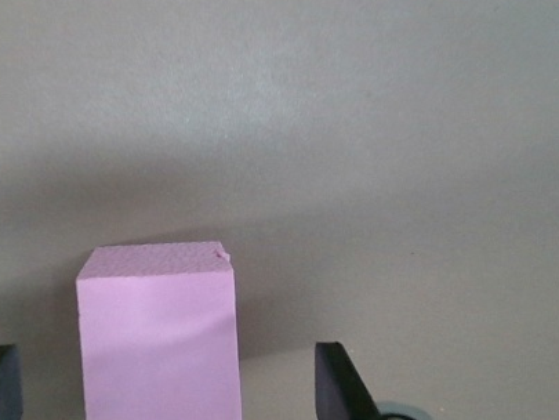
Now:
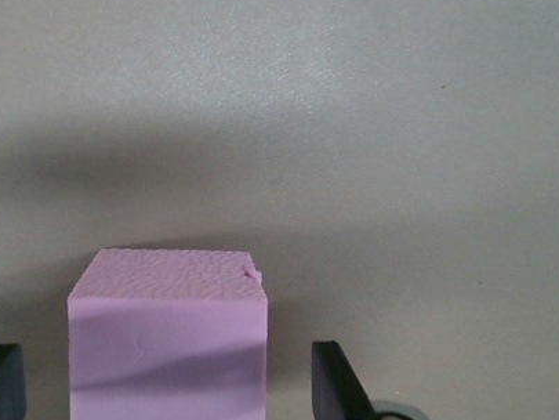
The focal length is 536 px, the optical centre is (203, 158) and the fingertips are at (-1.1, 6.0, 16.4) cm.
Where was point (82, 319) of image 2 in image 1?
[89, 295]
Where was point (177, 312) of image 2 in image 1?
[164, 284]
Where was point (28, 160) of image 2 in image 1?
[29, 178]
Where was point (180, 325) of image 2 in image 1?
[167, 294]
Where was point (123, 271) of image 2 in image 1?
[117, 260]
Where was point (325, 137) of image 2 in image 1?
[276, 142]
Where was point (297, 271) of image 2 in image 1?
[261, 253]
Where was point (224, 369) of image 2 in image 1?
[203, 327]
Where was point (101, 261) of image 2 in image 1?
[98, 255]
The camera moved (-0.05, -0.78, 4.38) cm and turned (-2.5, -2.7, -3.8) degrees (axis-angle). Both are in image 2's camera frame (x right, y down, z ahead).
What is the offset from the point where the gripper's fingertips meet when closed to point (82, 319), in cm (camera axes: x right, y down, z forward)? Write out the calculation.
Same point in image 1: (89, 295)
Lens distortion: small
Without the rotation = (89, 295) rotated by (2.5, 2.7, 3.8) degrees = (108, 262)
Parallax in y = 262 − 319 = -57 px
Pixels from centre = 262 − 158 = 104 px
Depth = (focal length × move down − pixels from centre × move ahead) ÷ parallax = (536 × (-0.78) − 104 × 4.38) ÷ (-57) = (-418.08 − 455.52) ÷ (-57) = -873.6 ÷ (-57) = 15.3 cm
Right of the camera = (x − centre x) × depth ÷ focal length = (82 − 203) × 15.3 ÷ 536 = -3.5 cm
Down from the camera = (y − centre y) × depth ÷ focal length = (319 − 158) × 15.3 ÷ 536 = 4.6 cm
From the fingertips = (right, down, depth) − fingertips = (-3.5, 4.6, 15.3) − (-1.1, 6.0, 16.4) = (-2.4, -1.4, -1.1) cm
Is that point where the fingertips would close? maybe
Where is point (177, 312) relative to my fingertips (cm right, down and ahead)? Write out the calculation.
Same point in image 1: (164, 284)
Lens distortion: small
Without the rotation = (164, 284) rotated by (2.5, 2.7, 3.8) degrees = (182, 257)
Parallax in y = 257 − 312 = -55 px
Pixels from centre = 257 − 158 = 99 px
Depth = (focal length × move down − pixels from centre × move ahead) ÷ parallax = (536 × (-0.78) − 99 × 4.38) ÷ (-55) = (-418.08 − 433.62) ÷ (-55) = -851.7 ÷ (-55) = 15.5 cm
Right of the camera = (x − centre x) × depth ÷ focal length = (177 − 203) × 15.5 ÷ 536 = -0.8 cm
Down from the camera = (y − centre y) × depth ÷ focal length = (312 − 158) × 15.5 ÷ 536 = 4.5 cm
From the fingertips = (right, down, depth) − fingertips = (-0.8, 4.5, 15.5) − (-1.1, 6.0, 16.4) = (0.3, -1.5, -0.9) cm
Is that point where the fingertips would close? maybe
